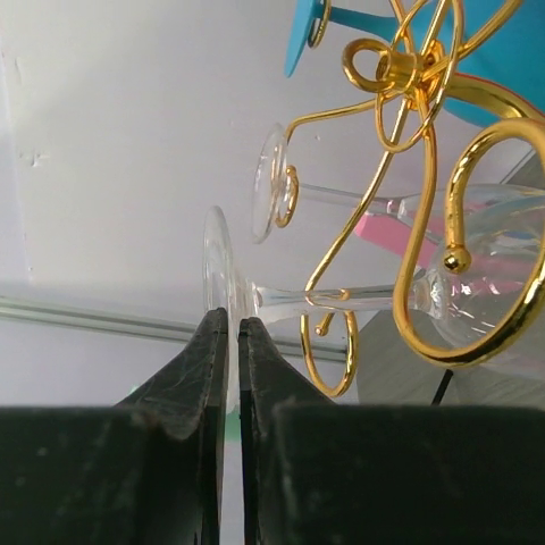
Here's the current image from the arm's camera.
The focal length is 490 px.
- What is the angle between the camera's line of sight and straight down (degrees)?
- 76 deg
